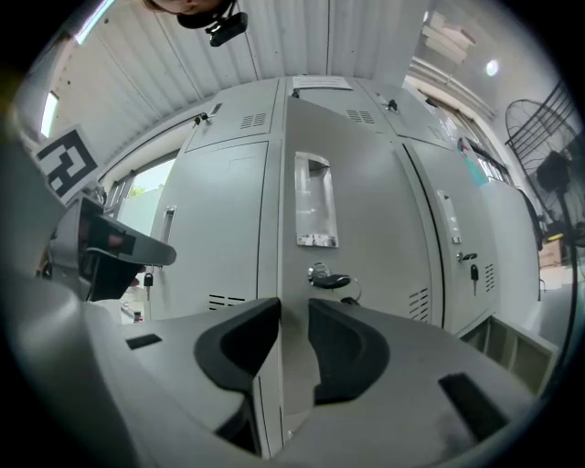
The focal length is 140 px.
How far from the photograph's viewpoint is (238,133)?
29.8 cm

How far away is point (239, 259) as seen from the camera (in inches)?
8.21

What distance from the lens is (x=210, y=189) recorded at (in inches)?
9.98

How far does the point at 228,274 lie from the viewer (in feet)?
0.67

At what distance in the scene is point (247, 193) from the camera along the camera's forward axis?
241mm

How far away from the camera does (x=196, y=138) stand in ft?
1.05

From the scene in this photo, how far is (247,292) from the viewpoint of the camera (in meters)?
0.19

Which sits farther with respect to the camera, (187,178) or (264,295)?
(187,178)

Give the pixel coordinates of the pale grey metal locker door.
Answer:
(361, 219)

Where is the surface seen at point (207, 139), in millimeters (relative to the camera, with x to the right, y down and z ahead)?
(-244, -258, 309)

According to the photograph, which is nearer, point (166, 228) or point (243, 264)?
point (243, 264)

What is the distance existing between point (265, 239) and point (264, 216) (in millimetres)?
40

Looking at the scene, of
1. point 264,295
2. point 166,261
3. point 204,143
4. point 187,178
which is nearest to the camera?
point 166,261

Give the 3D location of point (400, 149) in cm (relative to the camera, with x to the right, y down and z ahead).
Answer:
(25.0, -18.9, 24.4)

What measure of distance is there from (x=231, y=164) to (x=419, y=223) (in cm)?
38.8

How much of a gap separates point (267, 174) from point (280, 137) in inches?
4.31

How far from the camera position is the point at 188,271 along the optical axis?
21.0cm

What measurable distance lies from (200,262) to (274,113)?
15.99 inches
